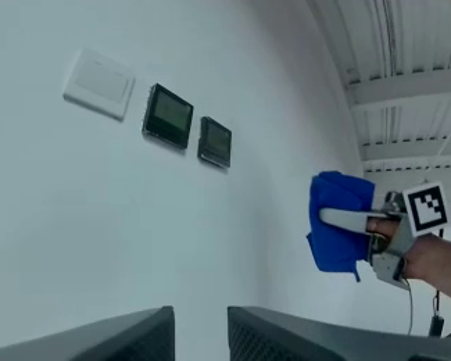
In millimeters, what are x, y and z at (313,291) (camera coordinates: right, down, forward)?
(413, 494, 859)

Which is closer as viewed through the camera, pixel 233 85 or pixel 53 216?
pixel 53 216

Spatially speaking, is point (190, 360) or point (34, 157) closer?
point (34, 157)

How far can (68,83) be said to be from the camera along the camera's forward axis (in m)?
0.212

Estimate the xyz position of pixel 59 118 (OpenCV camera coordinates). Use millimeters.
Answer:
(-197, -81, 205)

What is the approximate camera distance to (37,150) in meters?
0.182

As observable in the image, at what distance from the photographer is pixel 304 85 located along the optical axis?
40.49 inches

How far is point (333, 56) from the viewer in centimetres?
201.0

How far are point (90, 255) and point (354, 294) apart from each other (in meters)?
2.238

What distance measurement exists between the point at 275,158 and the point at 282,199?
4.98 inches

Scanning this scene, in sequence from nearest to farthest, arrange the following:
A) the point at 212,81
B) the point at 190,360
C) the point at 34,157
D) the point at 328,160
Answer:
the point at 34,157, the point at 190,360, the point at 212,81, the point at 328,160

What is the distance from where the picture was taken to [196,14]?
1.415ft

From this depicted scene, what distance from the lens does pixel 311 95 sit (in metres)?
1.115

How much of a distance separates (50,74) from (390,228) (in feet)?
1.614

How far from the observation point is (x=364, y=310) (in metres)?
1.626

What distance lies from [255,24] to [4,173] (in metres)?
0.852

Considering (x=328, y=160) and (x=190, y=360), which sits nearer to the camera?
(x=190, y=360)

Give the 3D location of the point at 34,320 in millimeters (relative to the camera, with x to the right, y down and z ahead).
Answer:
(-210, 152, 144)

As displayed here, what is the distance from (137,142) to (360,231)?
35.0 centimetres

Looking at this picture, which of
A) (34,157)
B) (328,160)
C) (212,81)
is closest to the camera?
(34,157)

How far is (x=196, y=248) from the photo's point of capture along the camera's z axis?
0.354 m

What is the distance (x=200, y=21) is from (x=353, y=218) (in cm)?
51.7

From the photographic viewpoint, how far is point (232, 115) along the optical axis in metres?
0.491
